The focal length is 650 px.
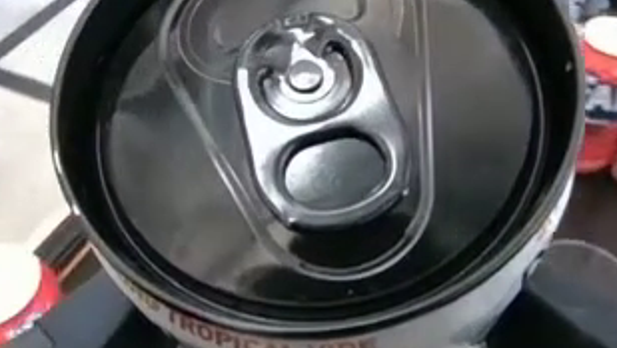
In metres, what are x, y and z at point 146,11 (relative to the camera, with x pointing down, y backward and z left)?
(-0.021, -0.082, 0.021)

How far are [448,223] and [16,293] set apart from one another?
309mm

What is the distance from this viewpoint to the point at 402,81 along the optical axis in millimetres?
74

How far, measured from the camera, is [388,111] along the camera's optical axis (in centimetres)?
7.1

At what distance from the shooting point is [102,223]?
0.07 metres

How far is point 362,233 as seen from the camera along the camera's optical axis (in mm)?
70

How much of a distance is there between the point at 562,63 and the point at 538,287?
32mm

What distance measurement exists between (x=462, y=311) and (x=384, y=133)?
0.02 metres

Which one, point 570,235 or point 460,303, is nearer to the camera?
point 460,303

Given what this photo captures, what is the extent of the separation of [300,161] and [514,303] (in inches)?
1.62

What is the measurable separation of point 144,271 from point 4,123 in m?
2.15

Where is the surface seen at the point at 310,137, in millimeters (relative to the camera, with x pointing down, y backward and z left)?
(-4, -69, 0)

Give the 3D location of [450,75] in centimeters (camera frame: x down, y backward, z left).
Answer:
(-1.2, -7.7, -1.7)

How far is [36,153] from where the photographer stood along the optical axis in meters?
1.90

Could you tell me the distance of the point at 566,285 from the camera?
90 millimetres

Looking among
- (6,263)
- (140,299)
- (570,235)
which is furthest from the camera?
(570,235)

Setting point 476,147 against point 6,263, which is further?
point 6,263

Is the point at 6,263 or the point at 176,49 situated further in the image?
the point at 6,263

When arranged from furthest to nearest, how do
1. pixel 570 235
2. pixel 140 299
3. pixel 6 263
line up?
pixel 570 235 → pixel 6 263 → pixel 140 299

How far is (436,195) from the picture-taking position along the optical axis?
0.07 metres

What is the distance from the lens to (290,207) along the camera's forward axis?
67 mm

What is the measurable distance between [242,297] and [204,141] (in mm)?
18

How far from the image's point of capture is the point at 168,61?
7.7 cm
